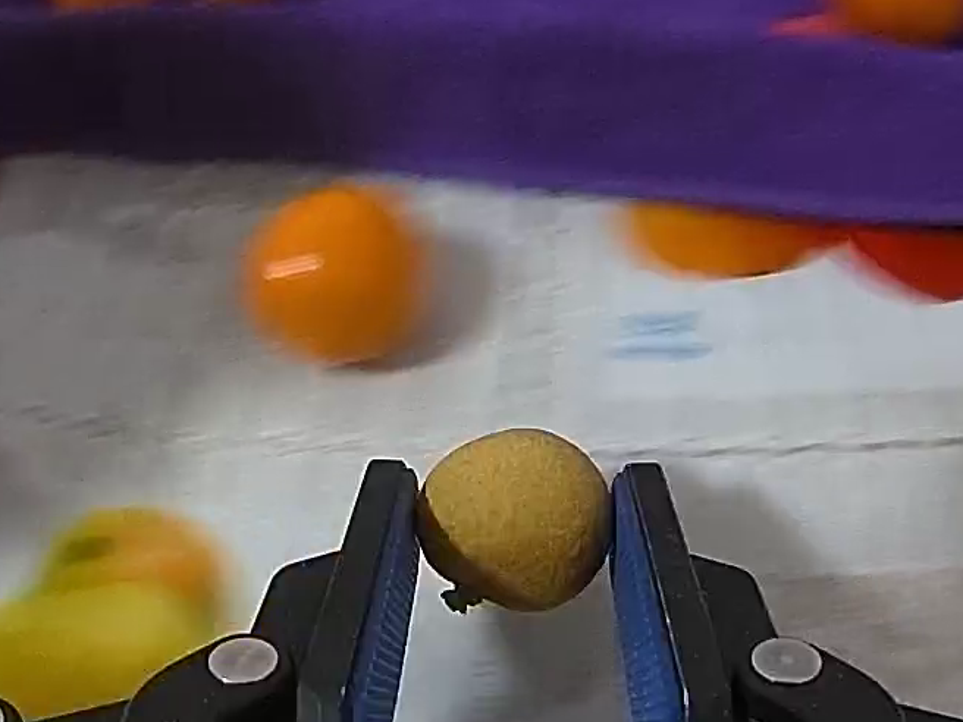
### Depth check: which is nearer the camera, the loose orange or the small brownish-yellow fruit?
the small brownish-yellow fruit

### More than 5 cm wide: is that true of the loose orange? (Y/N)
N

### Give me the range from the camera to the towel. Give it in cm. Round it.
17 cm

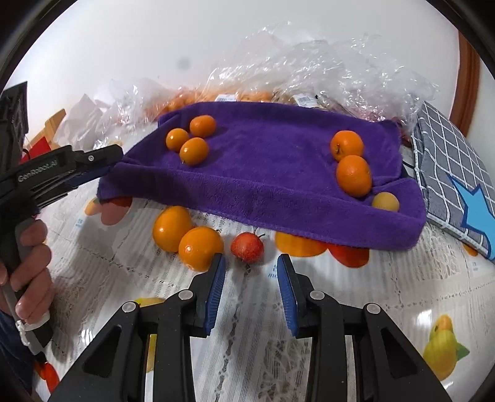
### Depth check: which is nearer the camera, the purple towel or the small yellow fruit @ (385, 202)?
the small yellow fruit

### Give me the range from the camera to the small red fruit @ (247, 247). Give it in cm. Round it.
13 cm

